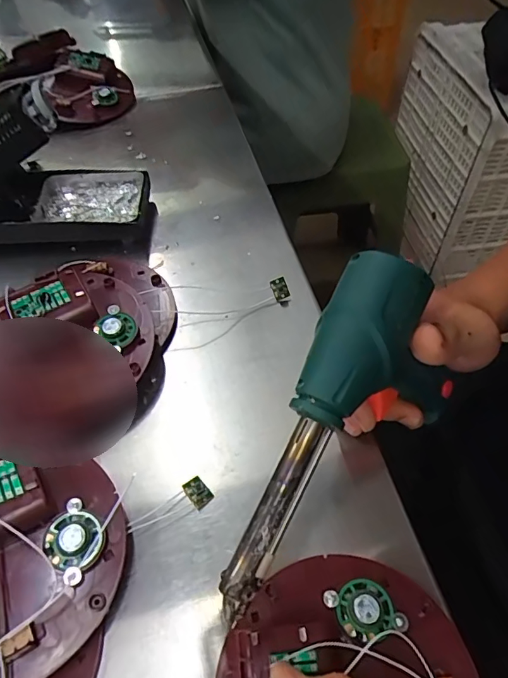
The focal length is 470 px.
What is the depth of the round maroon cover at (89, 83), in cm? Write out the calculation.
Opposite edges: (41, 87), (133, 87)
True size ≈ 10.6 cm
Apparent size = 133 - 41 = 92 px
Depth = focal length × true size / apparent size = 470 × 10.6 / 92 = 54.2 cm
